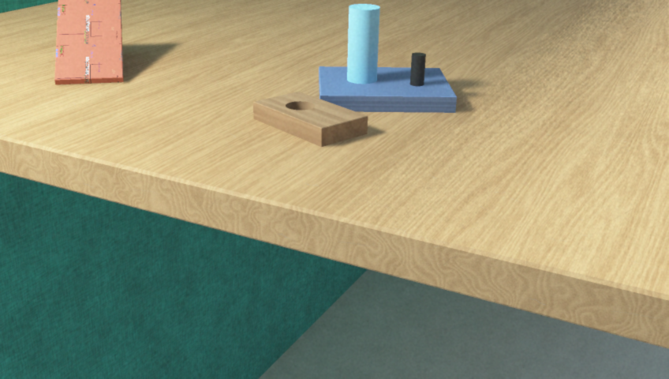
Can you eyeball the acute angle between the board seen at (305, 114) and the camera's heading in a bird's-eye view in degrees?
42 degrees.
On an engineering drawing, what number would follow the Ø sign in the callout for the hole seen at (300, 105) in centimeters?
2.3 cm.
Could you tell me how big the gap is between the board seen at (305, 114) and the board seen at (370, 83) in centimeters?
0.8 cm.
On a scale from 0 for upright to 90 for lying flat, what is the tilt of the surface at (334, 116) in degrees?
90 degrees.
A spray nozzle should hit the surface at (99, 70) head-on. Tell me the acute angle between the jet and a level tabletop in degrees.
63 degrees.
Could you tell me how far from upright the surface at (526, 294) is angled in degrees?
0 degrees.
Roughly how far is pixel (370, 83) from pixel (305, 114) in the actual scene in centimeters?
10.5 cm.
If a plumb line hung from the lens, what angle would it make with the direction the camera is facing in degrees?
67 degrees.
